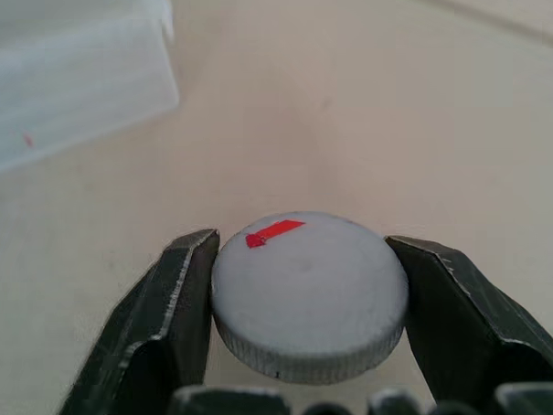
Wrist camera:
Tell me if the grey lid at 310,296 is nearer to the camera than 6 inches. Yes
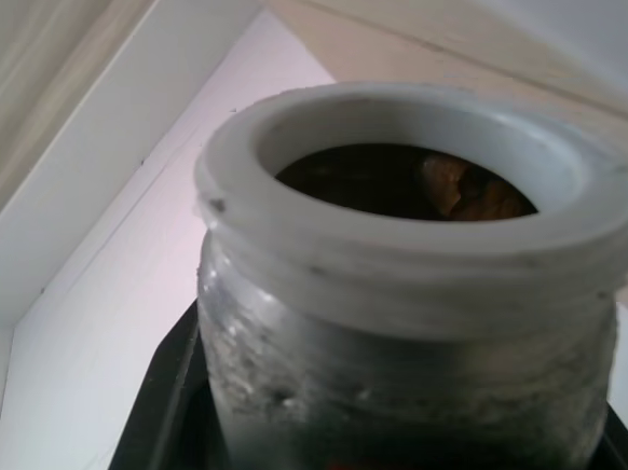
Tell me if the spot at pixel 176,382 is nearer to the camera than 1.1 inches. No
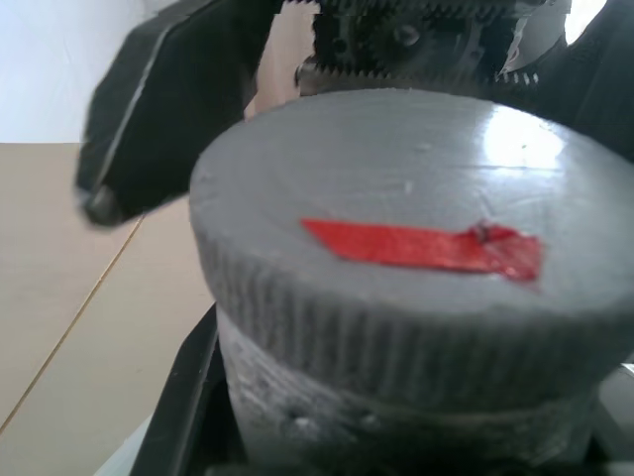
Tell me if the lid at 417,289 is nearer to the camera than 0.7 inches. No
